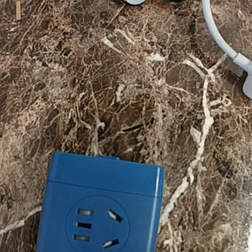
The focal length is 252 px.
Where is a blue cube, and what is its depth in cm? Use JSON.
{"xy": [100, 215], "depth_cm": 11.8}
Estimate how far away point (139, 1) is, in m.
0.21
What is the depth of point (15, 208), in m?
0.18
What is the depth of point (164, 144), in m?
0.19
